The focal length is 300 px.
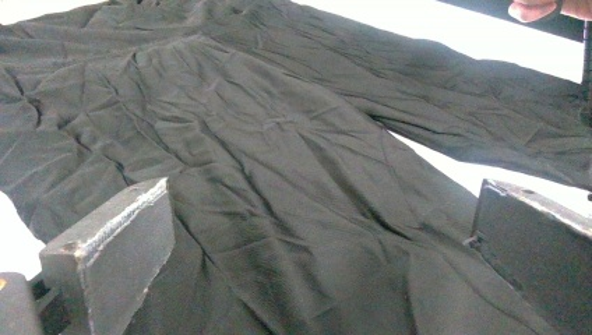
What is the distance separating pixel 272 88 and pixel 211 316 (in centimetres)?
17.4

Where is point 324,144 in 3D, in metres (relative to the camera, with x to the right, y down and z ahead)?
(0.020, -0.016, 0.208)

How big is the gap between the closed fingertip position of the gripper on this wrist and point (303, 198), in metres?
0.065

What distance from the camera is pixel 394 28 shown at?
1.254 ft

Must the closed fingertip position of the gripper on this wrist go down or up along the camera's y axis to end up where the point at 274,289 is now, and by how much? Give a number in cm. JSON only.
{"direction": "down", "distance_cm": 4.8}

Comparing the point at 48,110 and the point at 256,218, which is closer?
the point at 256,218

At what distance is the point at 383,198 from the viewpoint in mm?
182

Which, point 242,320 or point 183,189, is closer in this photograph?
point 242,320

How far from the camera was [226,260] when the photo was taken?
146 mm

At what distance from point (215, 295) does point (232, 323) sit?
14 millimetres

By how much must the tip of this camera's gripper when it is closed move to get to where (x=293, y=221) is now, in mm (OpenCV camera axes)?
(-11, 22, 52)

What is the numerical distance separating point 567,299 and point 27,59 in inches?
13.76

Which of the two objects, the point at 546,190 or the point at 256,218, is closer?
the point at 256,218

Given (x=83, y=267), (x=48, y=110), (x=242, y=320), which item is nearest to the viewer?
(x=83, y=267)

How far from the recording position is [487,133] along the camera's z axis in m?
0.249

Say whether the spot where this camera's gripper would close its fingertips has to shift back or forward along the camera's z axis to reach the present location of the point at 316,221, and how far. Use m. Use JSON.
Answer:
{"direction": "forward", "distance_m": 0.054}

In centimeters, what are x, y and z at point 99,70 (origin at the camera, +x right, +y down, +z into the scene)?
(-15.2, -7.6, 23.4)

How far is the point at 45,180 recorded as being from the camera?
163mm

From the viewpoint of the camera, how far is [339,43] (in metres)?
0.330

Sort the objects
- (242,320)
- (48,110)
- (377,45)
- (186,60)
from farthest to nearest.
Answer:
(377,45), (186,60), (48,110), (242,320)

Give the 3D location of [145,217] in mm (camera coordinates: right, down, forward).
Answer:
(-34, 11, 69)

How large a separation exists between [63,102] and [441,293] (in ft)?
0.852

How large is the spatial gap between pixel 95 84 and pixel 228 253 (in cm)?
17.0

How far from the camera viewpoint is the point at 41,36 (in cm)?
27.1

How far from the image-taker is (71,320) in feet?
0.171

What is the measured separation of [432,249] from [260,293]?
94mm

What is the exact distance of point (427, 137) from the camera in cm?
23.4
